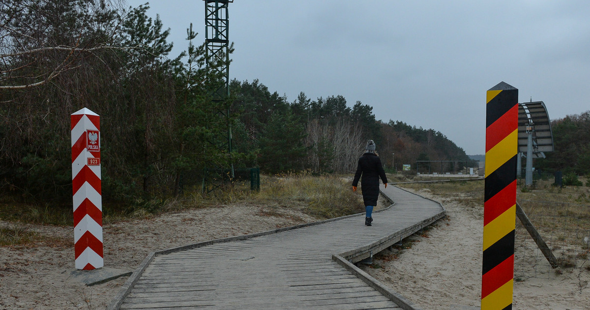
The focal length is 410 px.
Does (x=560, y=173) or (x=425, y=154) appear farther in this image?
(x=425, y=154)

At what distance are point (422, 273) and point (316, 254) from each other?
2.35m

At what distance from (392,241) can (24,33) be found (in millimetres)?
7117

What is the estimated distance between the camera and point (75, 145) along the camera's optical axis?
5.28m

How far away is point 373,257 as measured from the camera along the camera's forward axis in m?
8.32

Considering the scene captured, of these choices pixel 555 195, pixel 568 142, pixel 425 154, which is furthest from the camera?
pixel 425 154

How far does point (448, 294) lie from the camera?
6.30 metres

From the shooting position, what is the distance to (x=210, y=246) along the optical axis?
6.95 meters

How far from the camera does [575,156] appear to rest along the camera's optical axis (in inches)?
1864

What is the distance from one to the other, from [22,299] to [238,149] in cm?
3059

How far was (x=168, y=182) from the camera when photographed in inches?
574

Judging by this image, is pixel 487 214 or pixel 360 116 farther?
pixel 360 116

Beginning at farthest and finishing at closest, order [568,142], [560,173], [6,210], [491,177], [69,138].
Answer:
[568,142] → [560,173] → [6,210] → [69,138] → [491,177]

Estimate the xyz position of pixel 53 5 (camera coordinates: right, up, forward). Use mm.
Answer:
(-3283, 2027, 5535)

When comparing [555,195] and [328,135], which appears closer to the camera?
[555,195]

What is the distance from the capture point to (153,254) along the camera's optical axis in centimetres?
593

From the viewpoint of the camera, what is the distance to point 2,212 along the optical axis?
10367 millimetres

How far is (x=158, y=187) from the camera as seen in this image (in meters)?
13.9

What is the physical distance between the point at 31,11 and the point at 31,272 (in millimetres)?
3440

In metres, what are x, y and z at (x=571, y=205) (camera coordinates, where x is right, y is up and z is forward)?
(10.10, -1.86, 14.88)

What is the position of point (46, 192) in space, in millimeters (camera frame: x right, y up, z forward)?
(-7238, -1098, 11891)

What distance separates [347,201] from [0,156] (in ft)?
32.5

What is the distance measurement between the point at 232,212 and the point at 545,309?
734 centimetres
